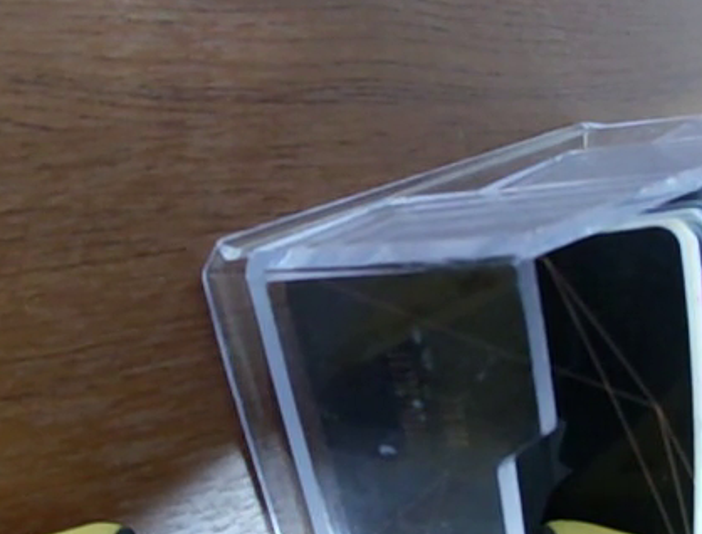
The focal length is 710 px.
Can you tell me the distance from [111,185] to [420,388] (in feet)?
0.160

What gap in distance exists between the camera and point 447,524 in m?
0.091

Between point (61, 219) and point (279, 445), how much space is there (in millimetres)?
48

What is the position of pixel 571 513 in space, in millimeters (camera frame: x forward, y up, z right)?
(88, -34, 30)

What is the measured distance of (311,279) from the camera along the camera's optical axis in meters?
0.092

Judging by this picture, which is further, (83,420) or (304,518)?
(304,518)

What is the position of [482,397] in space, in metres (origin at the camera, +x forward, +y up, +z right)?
(0.083, -0.016, 0.016)

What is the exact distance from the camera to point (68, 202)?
8.8cm

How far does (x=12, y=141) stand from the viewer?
0.273 ft

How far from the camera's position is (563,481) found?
88 millimetres

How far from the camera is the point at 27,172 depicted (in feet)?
0.278

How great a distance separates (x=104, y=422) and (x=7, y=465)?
16 millimetres

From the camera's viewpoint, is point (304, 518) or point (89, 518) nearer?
point (89, 518)

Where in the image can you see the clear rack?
(424,209)

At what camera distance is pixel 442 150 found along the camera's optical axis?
0.124m

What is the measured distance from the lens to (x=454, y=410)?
8.5 centimetres

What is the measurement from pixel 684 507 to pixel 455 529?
3.1cm
